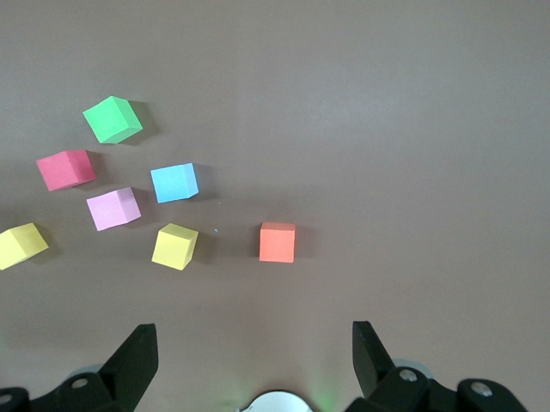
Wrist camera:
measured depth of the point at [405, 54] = 58.2 centimeters
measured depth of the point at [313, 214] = 64.6 centimeters
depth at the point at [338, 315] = 68.3 centimeters
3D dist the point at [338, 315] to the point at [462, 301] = 25.1 centimeters
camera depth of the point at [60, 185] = 59.3 centimeters
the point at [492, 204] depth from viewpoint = 62.5 centimeters
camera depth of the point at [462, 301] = 66.5 centimeters
